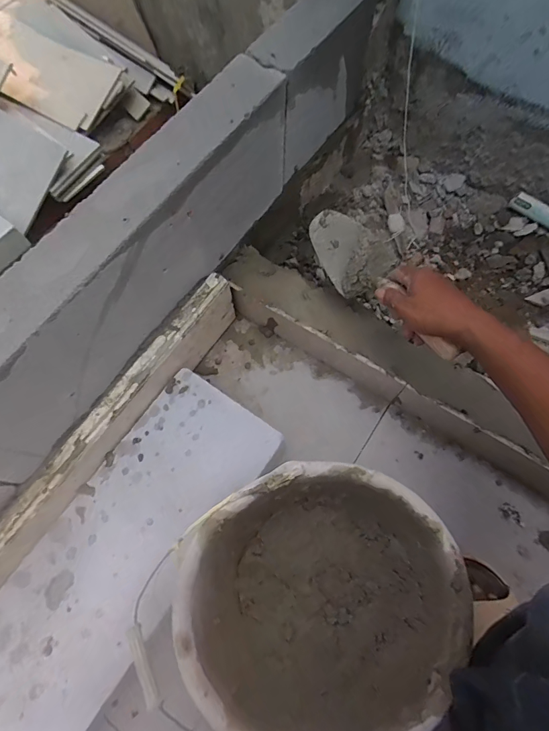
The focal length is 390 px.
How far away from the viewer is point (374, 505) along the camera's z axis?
0.48 m

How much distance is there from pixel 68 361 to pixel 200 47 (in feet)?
3.58

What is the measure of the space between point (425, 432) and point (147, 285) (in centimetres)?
47.3

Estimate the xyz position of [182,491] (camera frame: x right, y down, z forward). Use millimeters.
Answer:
(-128, 176, 543)

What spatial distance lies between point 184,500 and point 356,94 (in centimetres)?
76.1

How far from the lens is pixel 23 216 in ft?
3.11

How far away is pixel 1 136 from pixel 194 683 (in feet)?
4.13

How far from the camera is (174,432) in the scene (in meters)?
0.57

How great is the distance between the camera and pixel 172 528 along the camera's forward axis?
527mm

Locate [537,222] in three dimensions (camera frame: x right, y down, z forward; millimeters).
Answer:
(505, -274, 749)

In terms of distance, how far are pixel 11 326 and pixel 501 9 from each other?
793 millimetres

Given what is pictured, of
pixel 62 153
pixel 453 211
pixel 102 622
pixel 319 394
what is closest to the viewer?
pixel 102 622

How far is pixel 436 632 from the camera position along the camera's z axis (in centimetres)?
40.0

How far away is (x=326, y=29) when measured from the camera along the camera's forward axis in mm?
512

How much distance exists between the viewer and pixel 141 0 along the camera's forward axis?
41.91 inches

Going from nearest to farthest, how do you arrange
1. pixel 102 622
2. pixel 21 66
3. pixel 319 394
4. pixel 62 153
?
pixel 102 622 < pixel 319 394 < pixel 62 153 < pixel 21 66

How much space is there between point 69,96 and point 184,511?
1.14 meters

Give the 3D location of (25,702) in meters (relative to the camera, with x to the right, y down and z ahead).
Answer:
(-0.295, 0.400, 0.463)

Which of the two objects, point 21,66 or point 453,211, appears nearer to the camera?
point 453,211

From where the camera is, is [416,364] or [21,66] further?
[21,66]

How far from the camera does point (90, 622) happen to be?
0.49 m

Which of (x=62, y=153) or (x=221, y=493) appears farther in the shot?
(x=62, y=153)

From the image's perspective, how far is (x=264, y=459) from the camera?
0.56 meters
